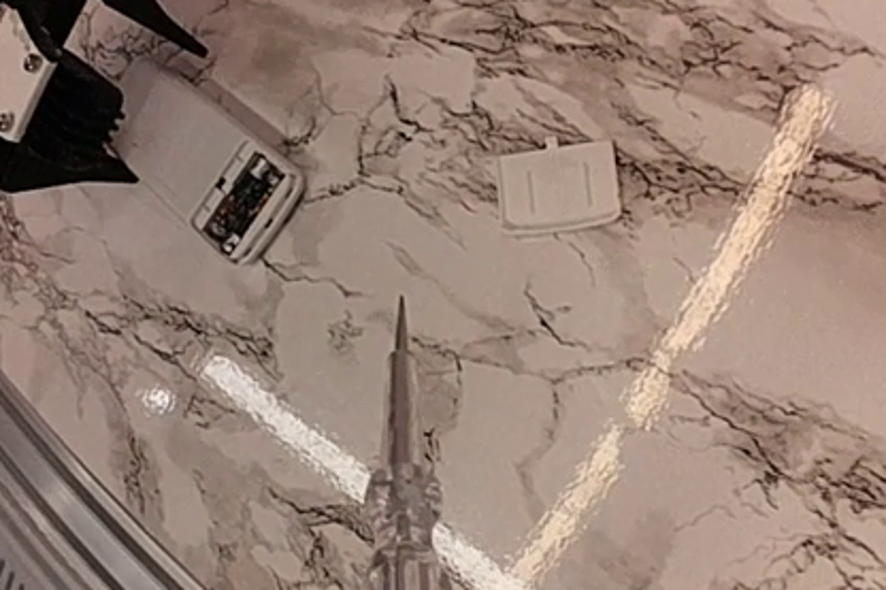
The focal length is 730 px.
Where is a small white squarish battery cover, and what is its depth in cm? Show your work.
Location: (559, 186)
Edge pixels: (498, 192), (616, 178)
Size in pixels = sqrt((616 - 498)**2 + (192 - 178)**2) = 119 px
Real size ~ 4.8 cm
Depth = focal length * real size / size in pixels = 730 * 4.8 / 119 = 29.4 cm
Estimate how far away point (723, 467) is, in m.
0.251
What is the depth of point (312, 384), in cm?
32.2
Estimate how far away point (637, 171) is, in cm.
27.3
